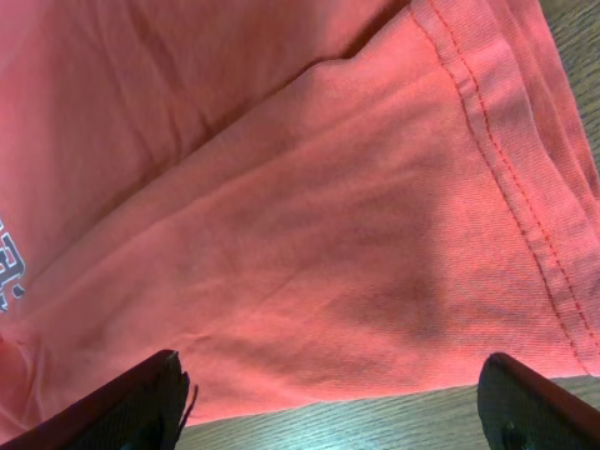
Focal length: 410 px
Q1. Please determine whether the point at (49, 114) is closer to the camera than the point at (310, 274). True or false?
A1. false

Q2. Tell me how far into the scene the point at (46, 241) sits, measured from the camera. Roughly is fine.
A2. about 280mm

Q3. The point at (309, 275) vs the point at (489, 298): how much deeper into the scene is the first? Roughly is fine.
A3. about 39mm

Q4. Let me know the depth of the point at (334, 226). Roughly is fine.
A4. about 164mm

Q5. what is distance of the point at (366, 425) to the camera
Roughly is fine.
A5. about 177mm

